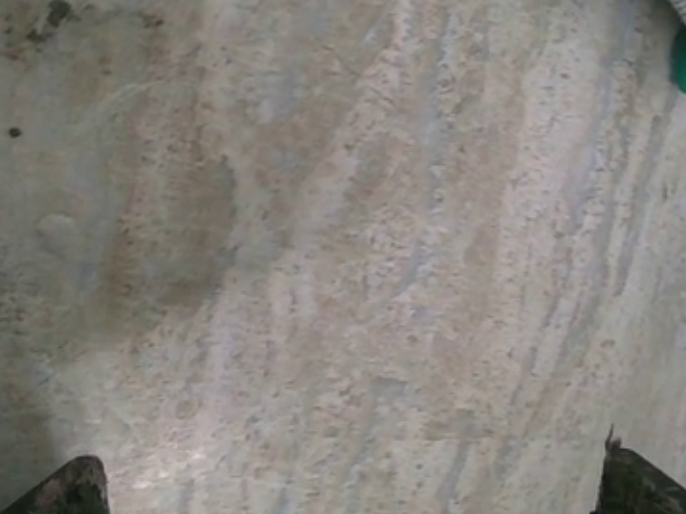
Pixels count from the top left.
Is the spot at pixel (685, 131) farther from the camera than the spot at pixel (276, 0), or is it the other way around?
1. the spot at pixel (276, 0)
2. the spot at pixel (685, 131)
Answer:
2.
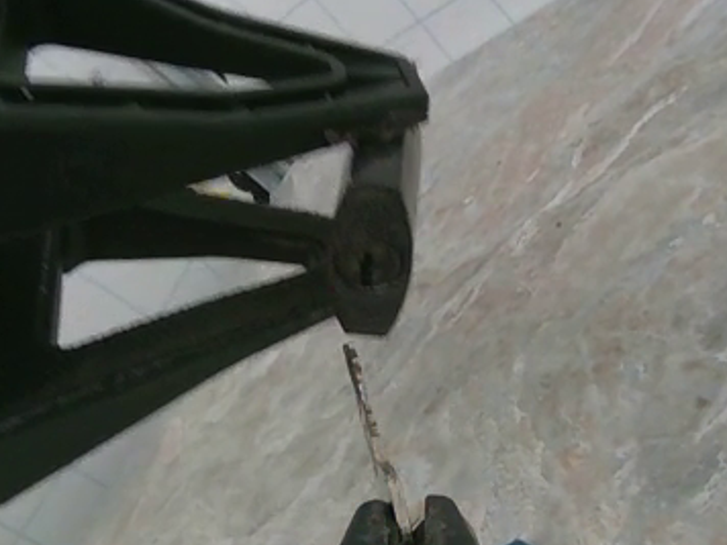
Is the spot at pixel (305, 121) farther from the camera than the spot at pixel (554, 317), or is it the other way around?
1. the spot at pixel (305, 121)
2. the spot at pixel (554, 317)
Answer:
2.
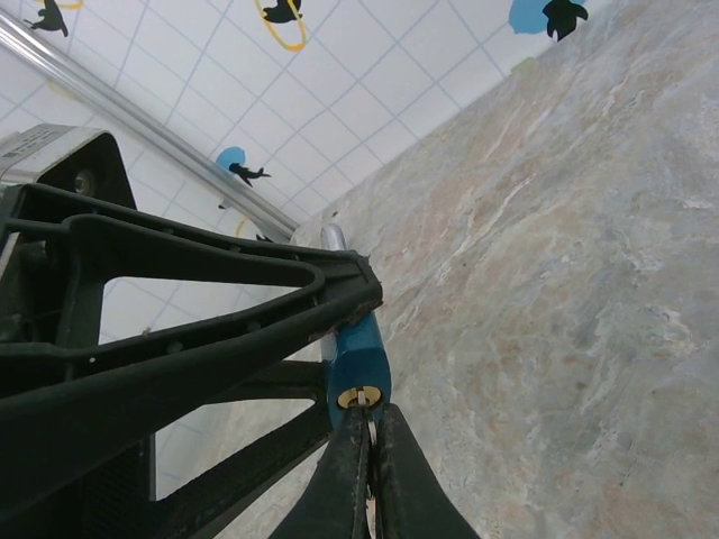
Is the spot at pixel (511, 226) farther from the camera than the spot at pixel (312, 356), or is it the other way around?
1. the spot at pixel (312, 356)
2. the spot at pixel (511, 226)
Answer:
1.
